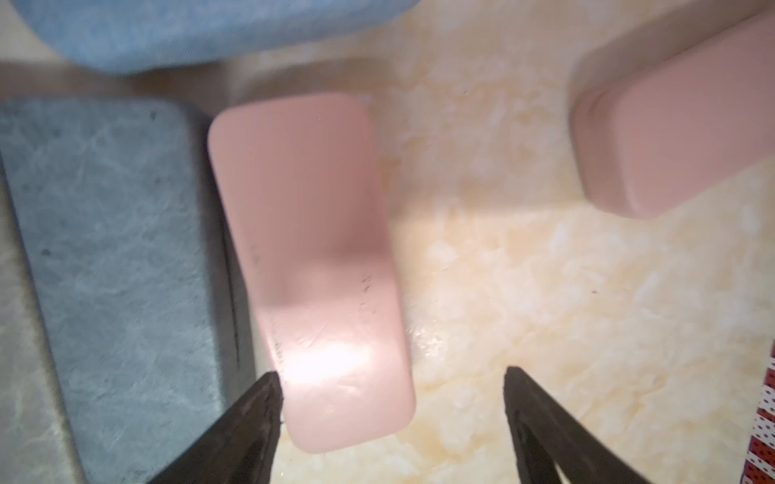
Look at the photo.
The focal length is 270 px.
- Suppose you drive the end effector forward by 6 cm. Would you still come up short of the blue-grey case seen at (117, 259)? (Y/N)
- N.
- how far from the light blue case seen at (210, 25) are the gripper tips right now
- 5.6 in.
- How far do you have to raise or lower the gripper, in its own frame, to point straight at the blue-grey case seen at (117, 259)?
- Up by 1.2 in.
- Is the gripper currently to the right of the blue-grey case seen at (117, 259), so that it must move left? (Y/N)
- Y.
